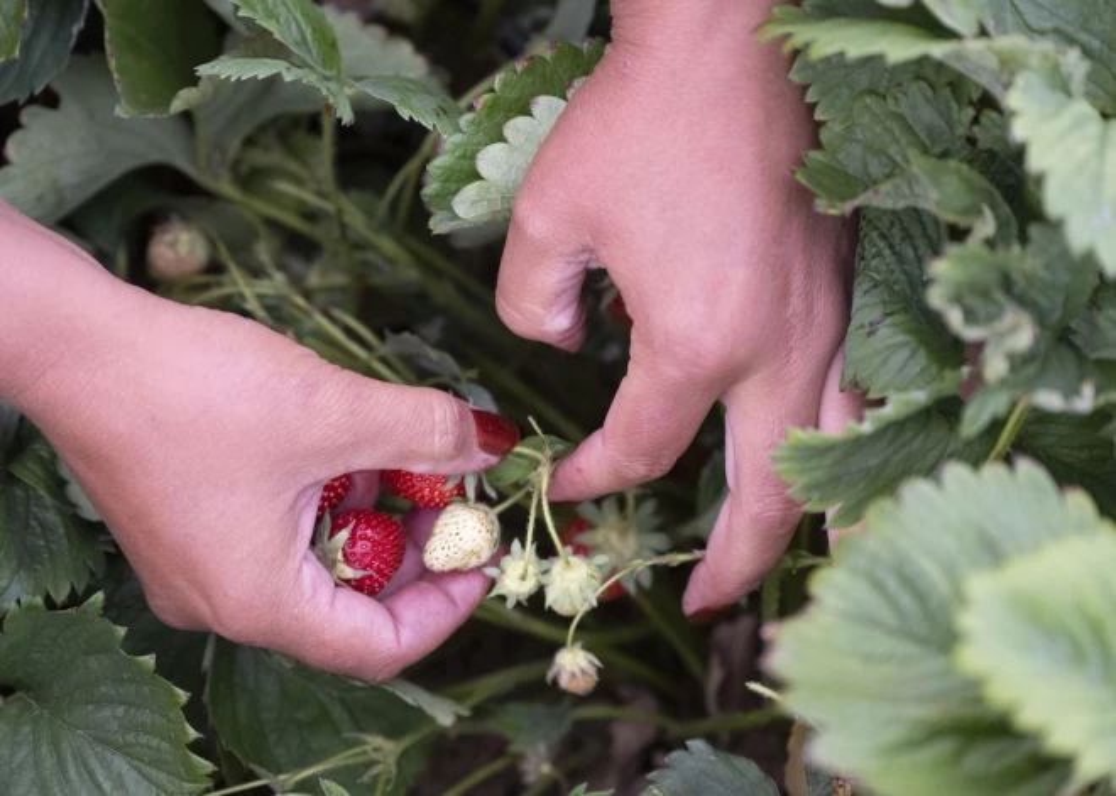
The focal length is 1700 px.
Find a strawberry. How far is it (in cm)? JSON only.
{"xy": [364, 550], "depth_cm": 47.8}
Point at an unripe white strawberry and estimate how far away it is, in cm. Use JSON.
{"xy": [462, 538], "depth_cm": 47.1}
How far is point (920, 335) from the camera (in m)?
0.420
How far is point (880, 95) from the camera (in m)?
0.416
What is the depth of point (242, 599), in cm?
44.4
